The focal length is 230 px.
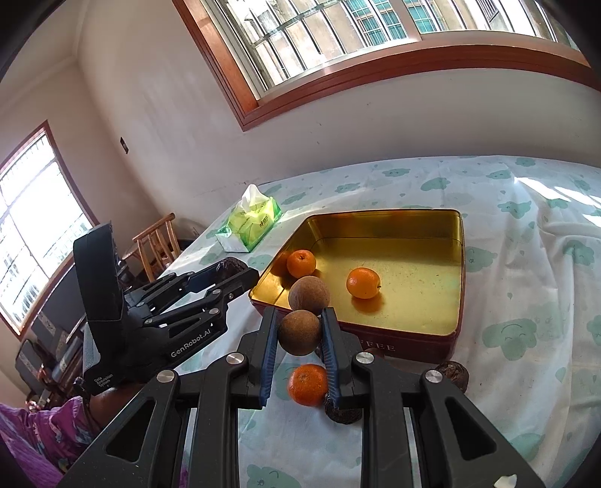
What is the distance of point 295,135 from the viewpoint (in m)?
0.788

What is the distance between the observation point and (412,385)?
6.4cm

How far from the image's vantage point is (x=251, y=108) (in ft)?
2.732

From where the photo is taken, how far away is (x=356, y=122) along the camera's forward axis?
0.629 metres

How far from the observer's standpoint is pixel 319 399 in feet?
0.572

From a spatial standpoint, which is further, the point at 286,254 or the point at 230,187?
the point at 230,187

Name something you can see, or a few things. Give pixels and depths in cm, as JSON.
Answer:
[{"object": "brown twin-lobed fruit", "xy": [301, 332], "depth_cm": 10.4}]

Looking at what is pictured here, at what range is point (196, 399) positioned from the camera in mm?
61

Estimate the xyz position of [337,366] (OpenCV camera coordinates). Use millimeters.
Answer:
(13, 39, 74)

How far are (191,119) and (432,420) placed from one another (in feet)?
4.588

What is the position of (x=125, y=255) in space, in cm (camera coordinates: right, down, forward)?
(-167.2, -0.1, 176.1)

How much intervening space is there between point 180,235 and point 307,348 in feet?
8.805

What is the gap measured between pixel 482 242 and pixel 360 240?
0.187 metres

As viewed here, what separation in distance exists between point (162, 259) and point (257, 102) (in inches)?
41.36

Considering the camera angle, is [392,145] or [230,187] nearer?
[392,145]

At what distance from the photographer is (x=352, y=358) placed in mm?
80

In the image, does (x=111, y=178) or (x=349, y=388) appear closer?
(x=349, y=388)

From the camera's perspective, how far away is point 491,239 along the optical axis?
229mm
